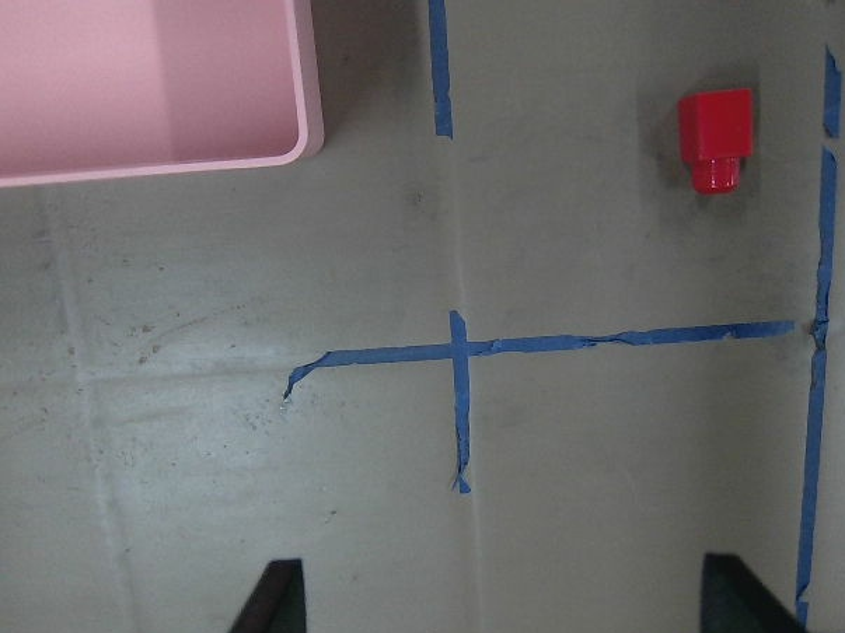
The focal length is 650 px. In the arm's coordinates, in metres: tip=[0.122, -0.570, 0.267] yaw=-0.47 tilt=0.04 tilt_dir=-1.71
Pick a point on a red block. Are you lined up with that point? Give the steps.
Red block: at (715, 118)
Spot straight below the gripper: (464, 361)
Gap right in the image ≈ 0.143 m
Gap up in the image ≈ 0.145 m
Image right, in the arm's axes = (cos(yaw), sin(yaw)) = (cos(-0.47), sin(-0.47)) = (0.892, -0.453)
Image up, in the arm's axes = (-sin(yaw), cos(yaw)) = (0.453, 0.892)
Move = gap right · image right + gap up · image up = 0.143 · (0.892, -0.453) + 0.145 · (0.453, 0.892) = (0.193, 0.065) m
Goal = tip + move = (0.122, -0.570) + (0.193, 0.065) = (0.315, -0.505) m
Length of the move = √(0.193² + 0.065²) = 0.204 m
Lined up (within 0.02 m)? 0.204 ≥ 0.02, so no
